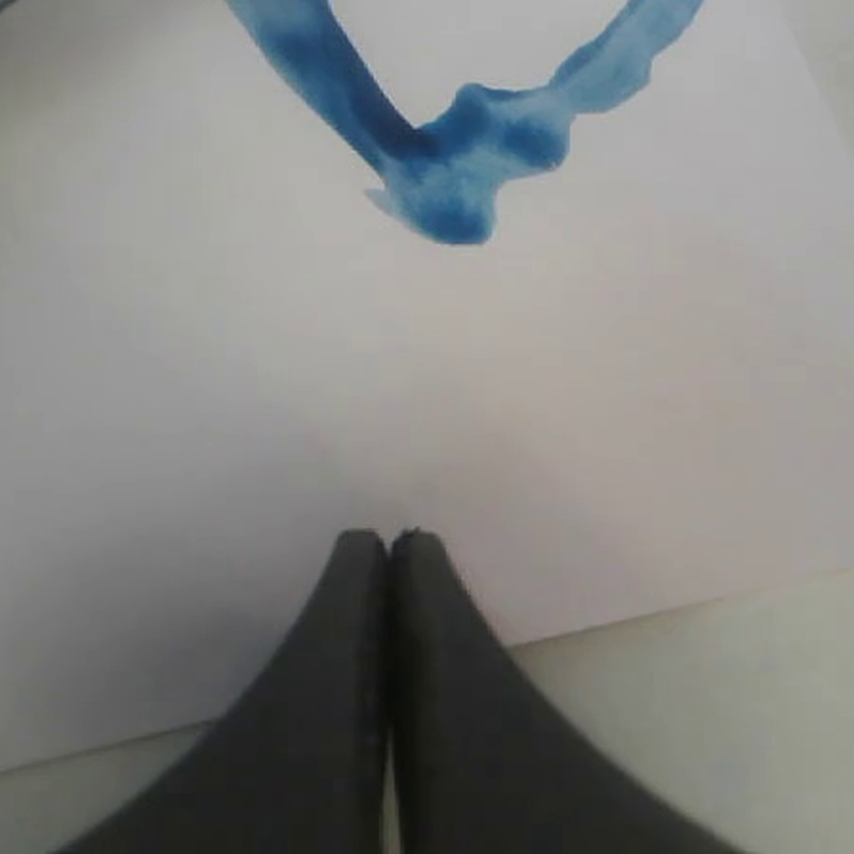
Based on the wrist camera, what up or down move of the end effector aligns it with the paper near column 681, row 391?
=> Up 0.5 centimeters
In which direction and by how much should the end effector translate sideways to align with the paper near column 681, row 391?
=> Right 5.4 centimeters
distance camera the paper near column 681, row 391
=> Approximately 17.2 centimeters
